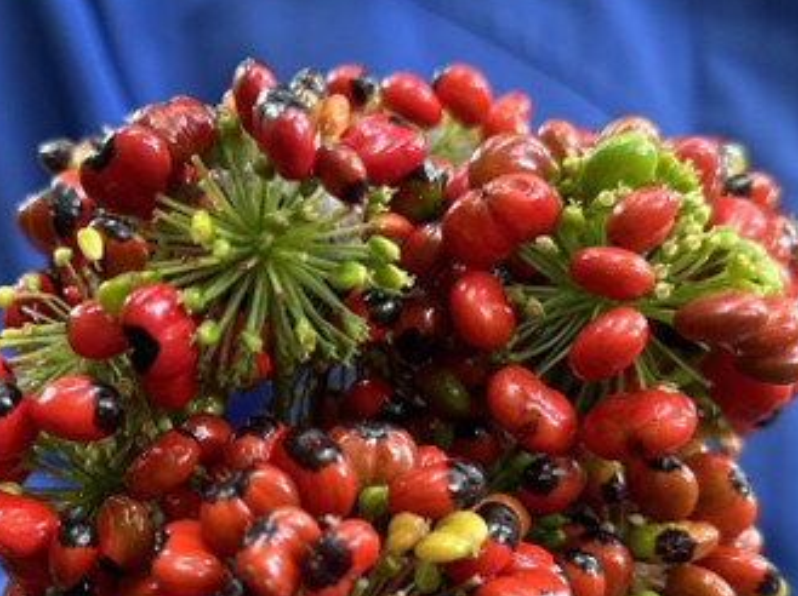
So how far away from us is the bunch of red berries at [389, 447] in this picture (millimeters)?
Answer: ~320 millimeters
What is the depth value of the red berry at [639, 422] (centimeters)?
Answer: ~33 centimeters
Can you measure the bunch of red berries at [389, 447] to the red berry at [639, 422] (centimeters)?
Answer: ~4 centimeters
